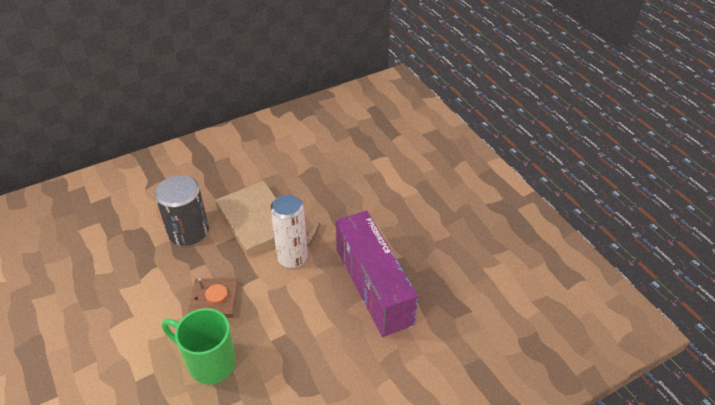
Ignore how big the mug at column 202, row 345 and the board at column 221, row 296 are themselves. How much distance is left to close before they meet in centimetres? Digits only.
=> 4.5
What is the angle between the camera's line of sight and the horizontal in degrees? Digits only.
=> 46
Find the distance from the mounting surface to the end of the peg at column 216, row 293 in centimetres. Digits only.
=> 0.8
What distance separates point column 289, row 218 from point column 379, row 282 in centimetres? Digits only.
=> 17.2
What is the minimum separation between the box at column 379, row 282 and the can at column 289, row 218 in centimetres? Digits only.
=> 5.1
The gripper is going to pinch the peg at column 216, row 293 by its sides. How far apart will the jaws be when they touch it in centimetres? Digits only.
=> 3.5
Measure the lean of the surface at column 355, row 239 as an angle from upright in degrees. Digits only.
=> 90
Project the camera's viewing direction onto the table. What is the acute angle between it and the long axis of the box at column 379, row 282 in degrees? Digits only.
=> 23
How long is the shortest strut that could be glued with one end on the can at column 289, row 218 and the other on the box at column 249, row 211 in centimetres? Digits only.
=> 1.3
